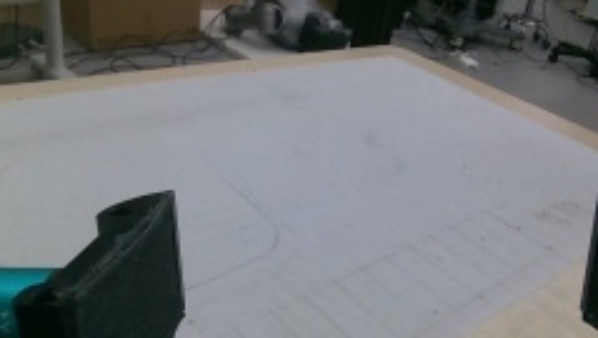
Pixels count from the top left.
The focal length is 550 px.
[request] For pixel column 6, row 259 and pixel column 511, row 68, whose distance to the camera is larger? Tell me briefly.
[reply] It would be pixel column 511, row 68.
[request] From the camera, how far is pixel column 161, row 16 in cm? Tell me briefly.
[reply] It's roughly 242.5 cm from the lens.
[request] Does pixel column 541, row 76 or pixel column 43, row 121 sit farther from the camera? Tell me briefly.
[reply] Pixel column 541, row 76 is further.
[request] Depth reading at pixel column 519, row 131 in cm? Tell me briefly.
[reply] Approximately 48.7 cm.
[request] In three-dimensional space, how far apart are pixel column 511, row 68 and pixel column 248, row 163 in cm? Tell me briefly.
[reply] Close to 302.7 cm.
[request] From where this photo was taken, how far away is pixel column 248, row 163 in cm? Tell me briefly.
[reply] Close to 36.0 cm.
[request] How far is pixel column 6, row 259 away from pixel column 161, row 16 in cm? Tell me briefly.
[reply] About 232.9 cm, straight-line.
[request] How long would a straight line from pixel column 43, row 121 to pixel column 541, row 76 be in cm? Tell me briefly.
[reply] Roughly 313.6 cm.
